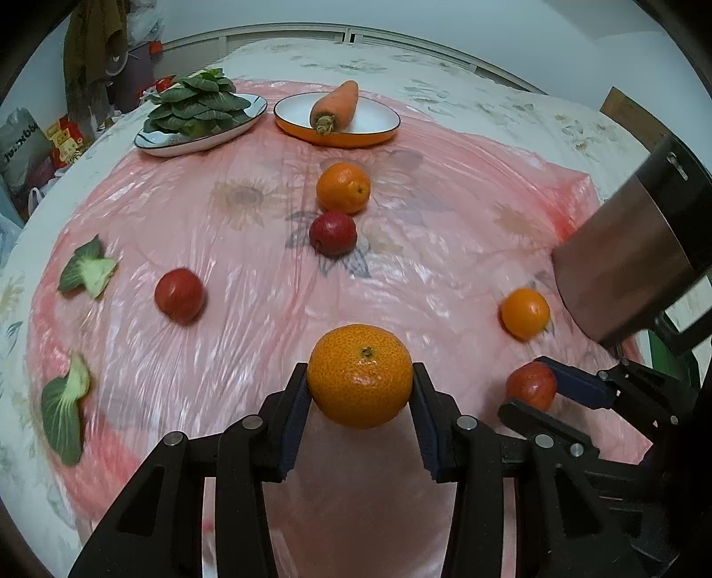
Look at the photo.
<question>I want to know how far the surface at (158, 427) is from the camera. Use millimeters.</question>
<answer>around 114 millimeters</answer>
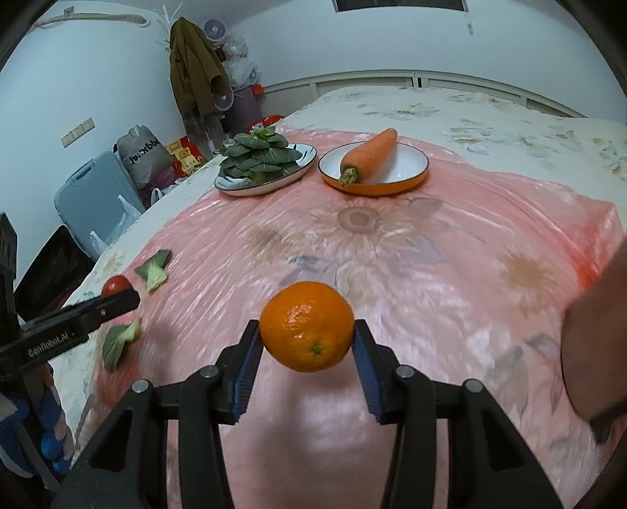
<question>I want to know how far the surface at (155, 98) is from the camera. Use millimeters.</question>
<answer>around 1130 millimeters</answer>
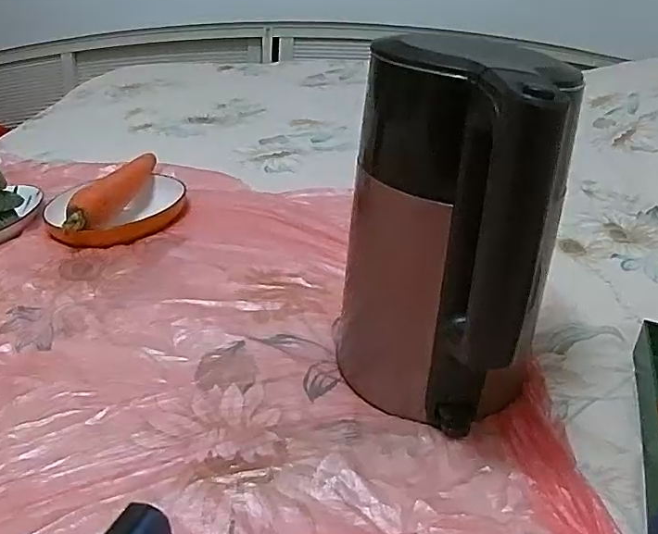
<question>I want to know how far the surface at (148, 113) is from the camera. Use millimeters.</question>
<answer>around 1040 millimeters</answer>
